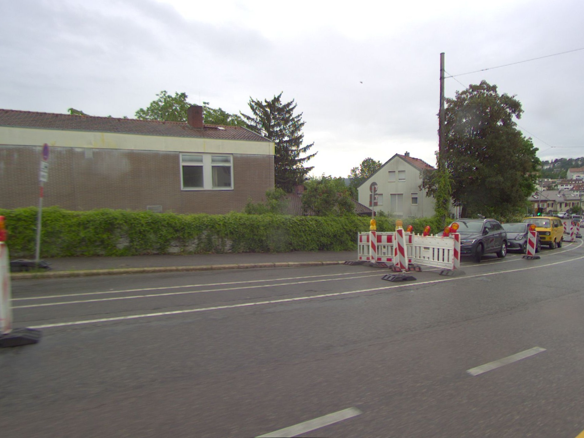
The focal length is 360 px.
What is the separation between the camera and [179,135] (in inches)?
819

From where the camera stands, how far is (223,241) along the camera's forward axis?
506 inches

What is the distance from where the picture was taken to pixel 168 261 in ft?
32.7

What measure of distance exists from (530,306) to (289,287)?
896 cm

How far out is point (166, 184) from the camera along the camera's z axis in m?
20.6

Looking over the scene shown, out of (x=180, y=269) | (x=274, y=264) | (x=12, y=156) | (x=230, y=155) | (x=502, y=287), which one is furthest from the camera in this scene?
(x=230, y=155)

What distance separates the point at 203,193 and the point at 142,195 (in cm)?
338

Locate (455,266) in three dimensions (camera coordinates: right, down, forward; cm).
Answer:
(472, 132, 1040)

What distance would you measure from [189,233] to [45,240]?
4.05m

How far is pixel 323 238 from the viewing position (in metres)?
14.9

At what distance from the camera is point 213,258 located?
35.9 feet

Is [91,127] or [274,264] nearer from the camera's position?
[274,264]

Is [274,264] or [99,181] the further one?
[99,181]

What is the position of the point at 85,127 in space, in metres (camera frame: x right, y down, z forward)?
(-11.06, -4.71, 19.30)

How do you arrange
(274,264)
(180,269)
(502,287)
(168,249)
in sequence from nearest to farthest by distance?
(502,287) < (180,269) < (274,264) < (168,249)

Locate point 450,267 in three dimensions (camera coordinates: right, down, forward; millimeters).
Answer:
(4583, 1355, 10427)

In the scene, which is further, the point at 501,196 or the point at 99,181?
the point at 501,196

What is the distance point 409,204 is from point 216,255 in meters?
36.7

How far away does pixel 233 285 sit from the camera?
12.9 m

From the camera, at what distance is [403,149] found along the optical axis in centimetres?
4893

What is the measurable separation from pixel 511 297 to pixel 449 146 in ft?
121

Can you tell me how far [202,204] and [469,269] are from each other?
15.5m

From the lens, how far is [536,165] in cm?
4046
